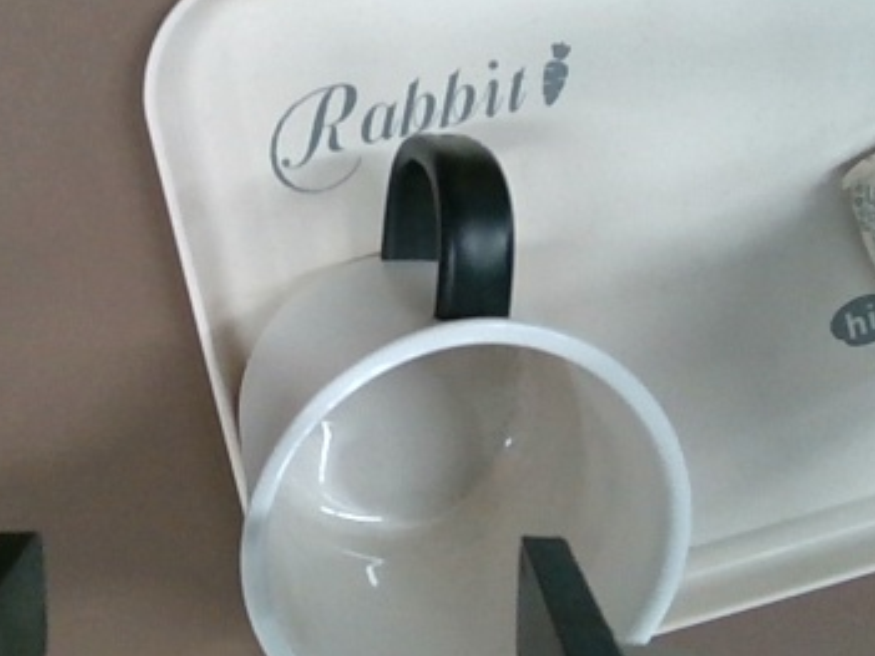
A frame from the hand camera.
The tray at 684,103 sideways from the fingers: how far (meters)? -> Right by 0.109 meters
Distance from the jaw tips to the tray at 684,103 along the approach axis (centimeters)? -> 12.1 centimeters
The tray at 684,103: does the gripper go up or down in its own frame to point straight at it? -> Up
